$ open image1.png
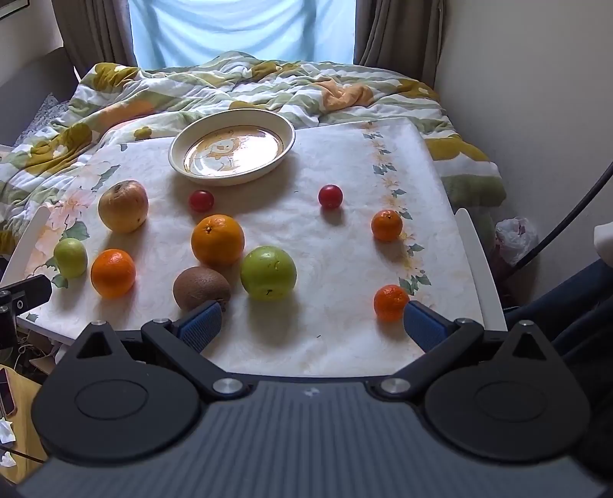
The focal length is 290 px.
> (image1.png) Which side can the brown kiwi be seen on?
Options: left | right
left
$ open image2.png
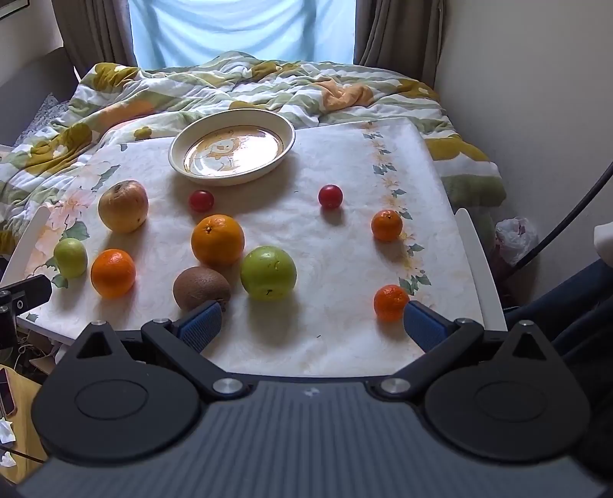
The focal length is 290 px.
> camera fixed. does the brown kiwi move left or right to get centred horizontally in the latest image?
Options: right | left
right
